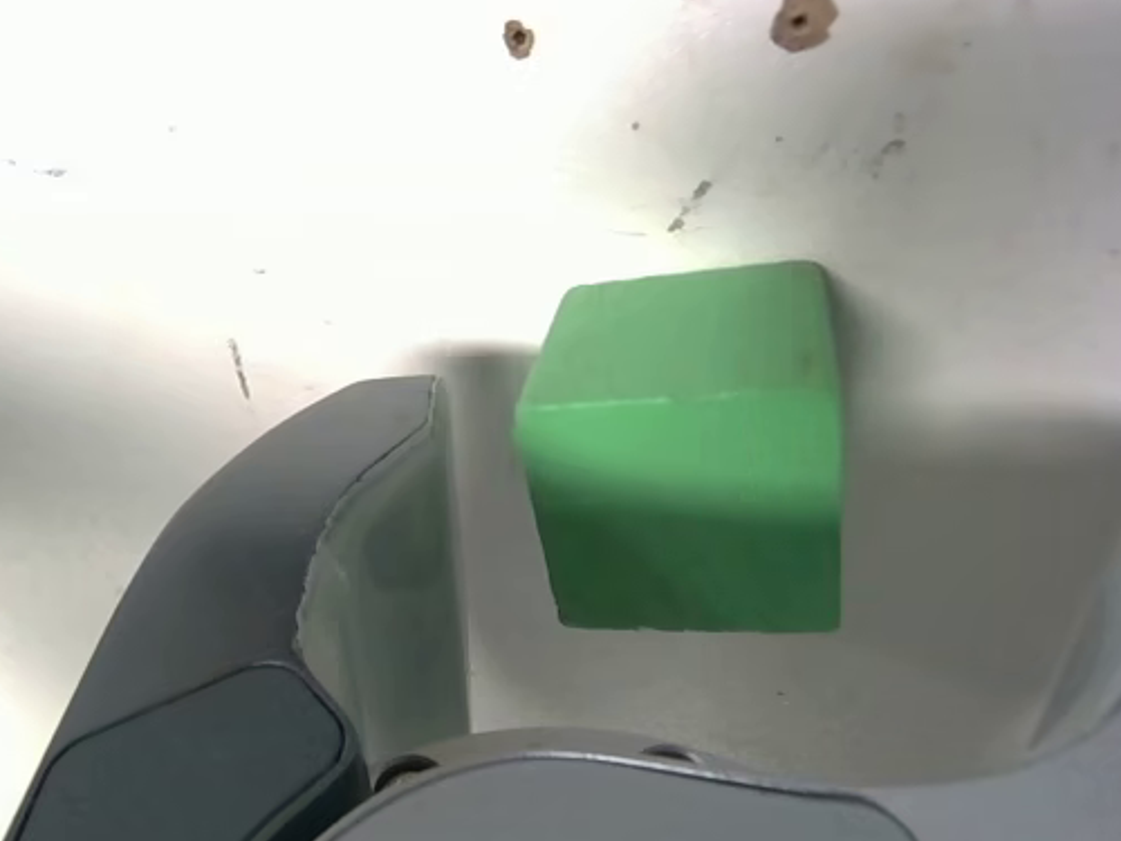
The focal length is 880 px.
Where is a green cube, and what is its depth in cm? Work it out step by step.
Pixel: (678, 413)
Opposite edges: (519, 447), (841, 447)
Span in the image = 841 − 519 = 322 px
True span ≈ 3.8 cm
Depth = focal length × true span / span in the image = 880 × 3.8 / 322 = 10.4 cm
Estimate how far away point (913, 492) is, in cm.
14.9
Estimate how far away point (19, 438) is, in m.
0.204
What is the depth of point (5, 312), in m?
0.183
